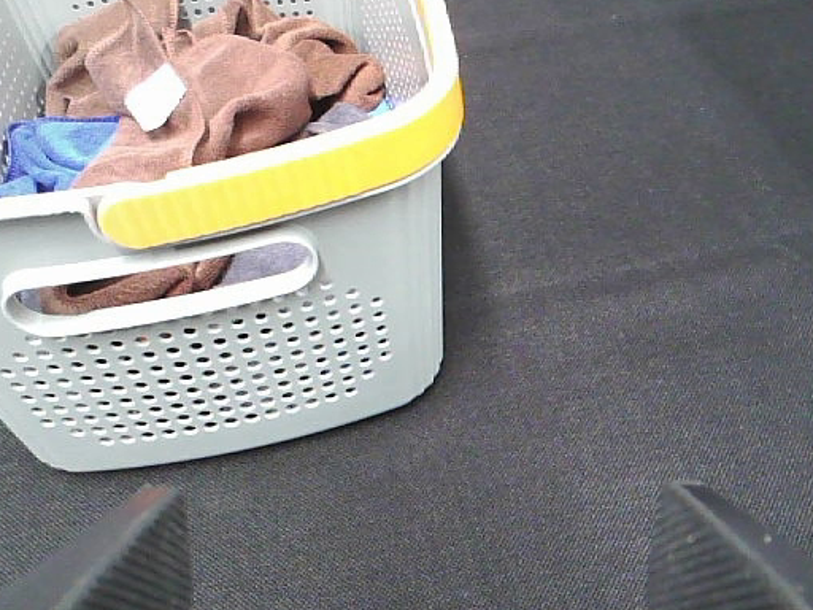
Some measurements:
(1) Ignore everything else; how wide is the small white tag?
Solution: 3.5cm
(2) depth from camera for the towel
Solution: 49.3cm
(3) What's the camera's distance to the small white tag?
Solution: 44.1cm
(4) How much distance separates the camera from the blue cloth?
Solution: 47.4cm
(5) Estimate the camera's range to the grey perforated basket.
Solution: 35.9cm
